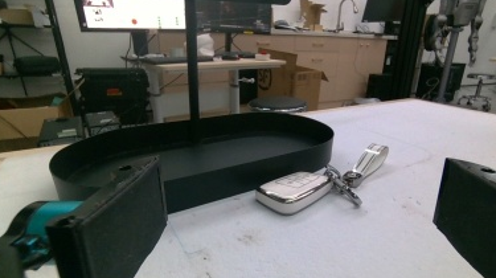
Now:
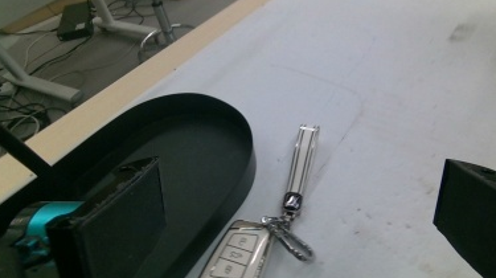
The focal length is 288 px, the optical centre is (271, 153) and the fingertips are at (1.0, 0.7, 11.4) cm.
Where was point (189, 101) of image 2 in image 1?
[291, 121]
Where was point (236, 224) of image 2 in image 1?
[303, 171]
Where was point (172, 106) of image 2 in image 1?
[277, 125]
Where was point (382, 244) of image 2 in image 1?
[426, 217]
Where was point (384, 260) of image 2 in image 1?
[424, 224]
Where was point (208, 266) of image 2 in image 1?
[275, 179]
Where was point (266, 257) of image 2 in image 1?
[321, 188]
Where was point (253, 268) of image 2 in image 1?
[309, 186]
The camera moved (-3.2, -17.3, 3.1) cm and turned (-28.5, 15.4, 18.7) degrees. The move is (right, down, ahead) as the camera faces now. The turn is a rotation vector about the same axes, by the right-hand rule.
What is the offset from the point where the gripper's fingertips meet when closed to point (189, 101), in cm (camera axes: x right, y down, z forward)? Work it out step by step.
Same point in image 1: (291, 121)
Lens distortion: small
Corrected for the turn = (291, 121) rotated by (28.5, -15.4, -18.7) degrees = (166, -40)
Parallax in y = -40 - 101 = -141 px
Pixels from centre = -40 - 153 = -193 px
Depth = (focal length * move down - pixels from centre * move ahead) / parallax = (288 * (-17.3) - (-193) * 3.1) / (-141) = (-4982.4 - (-598.3)) / (-141) = -4384.1 / (-141) = 31.1 cm
Right of the camera = (x - centre x) * depth / focal length = (189 - 271) * 31.1 / 288 = -8.9 cm
Down from the camera = (y - centre y) * depth / focal length = (101 - 153) * 31.1 / 288 = -5.6 cm
From the fingertips = (right, down, depth) - fingertips = (-8.9, -5.6, 31.1) - (1.0, 0.7, 11.4) = (-9.9, -6.3, 19.7) cm
Would closing now pinch that exact spot? no
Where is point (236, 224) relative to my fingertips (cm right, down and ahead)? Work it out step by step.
Same point in image 1: (303, 171)
Lens distortion: small
Corrected for the turn = (303, 171) rotated by (28.5, -15.4, -18.7) degrees = (203, 21)
Parallax in y = 21 - 224 = -203 px
Pixels from centre = 21 - 153 = -132 px
Depth = (focal length * move down - pixels from centre * move ahead) / parallax = (288 * (-17.3) - (-132) * 3.1) / (-203) = (-4982.4 - (-409.2)) / (-203) = -4573.2 / (-203) = 22.5 cm
Right of the camera = (x - centre x) * depth / focal length = (236 - 271) * 22.5 / 288 = -2.7 cm
Down from the camera = (y - centre y) * depth / focal length = (224 - 153) * 22.5 / 288 = 5.5 cm
From the fingertips = (right, down, depth) - fingertips = (-2.7, 5.5, 22.5) - (1.0, 0.7, 11.4) = (-3.7, 4.8, 11.1) cm
Would closing now pinch that exact spot? no
